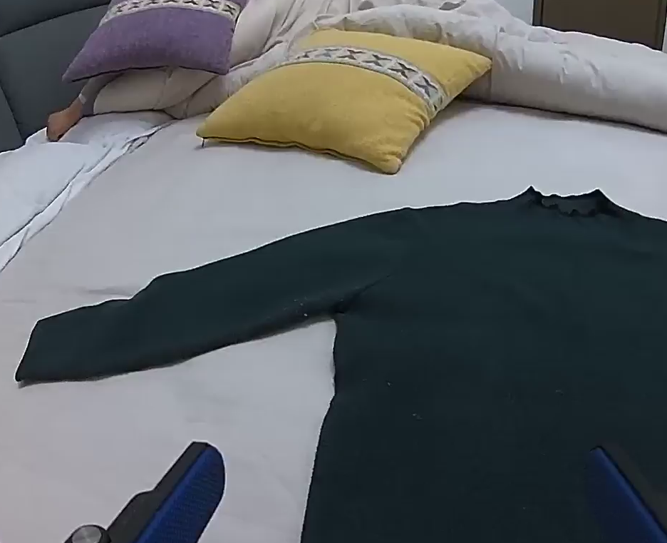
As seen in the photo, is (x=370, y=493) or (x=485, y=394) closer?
(x=370, y=493)

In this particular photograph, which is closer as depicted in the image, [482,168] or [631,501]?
[631,501]

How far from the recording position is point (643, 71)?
0.664 metres

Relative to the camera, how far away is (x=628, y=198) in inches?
19.57

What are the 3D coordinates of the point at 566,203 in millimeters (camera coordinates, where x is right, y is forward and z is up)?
(283, 480, 90)

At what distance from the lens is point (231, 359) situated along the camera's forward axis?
0.352 metres

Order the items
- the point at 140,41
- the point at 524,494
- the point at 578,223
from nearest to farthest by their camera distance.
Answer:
the point at 524,494
the point at 578,223
the point at 140,41

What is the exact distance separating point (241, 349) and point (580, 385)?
0.894 feet

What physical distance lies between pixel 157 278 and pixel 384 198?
0.291 m

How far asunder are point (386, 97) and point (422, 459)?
0.558 metres

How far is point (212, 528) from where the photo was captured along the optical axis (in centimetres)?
23.6

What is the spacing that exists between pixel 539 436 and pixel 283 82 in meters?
0.684

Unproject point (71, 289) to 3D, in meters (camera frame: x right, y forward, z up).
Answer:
(-0.334, 0.482, -0.014)

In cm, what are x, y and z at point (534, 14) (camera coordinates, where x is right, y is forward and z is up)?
(116.4, 217.6, 164.9)

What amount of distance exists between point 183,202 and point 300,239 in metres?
0.240

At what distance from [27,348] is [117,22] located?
83.2 centimetres

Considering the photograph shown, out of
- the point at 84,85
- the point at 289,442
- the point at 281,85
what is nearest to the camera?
the point at 289,442

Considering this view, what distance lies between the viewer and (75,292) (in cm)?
47.5

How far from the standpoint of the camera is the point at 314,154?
691 mm

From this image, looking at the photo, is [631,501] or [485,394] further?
[485,394]

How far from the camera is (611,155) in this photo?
1.999 ft

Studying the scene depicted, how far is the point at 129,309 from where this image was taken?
41.5 centimetres

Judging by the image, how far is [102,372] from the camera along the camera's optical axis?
0.357m
